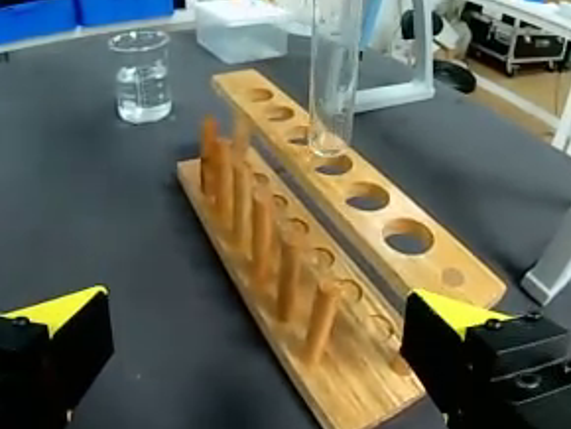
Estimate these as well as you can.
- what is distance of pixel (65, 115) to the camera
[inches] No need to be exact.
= 16
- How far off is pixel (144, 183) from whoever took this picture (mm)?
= 327
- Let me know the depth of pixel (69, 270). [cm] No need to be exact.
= 25
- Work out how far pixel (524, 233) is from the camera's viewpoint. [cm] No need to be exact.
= 30
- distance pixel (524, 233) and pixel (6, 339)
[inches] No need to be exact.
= 13
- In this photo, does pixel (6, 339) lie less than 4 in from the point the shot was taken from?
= Yes
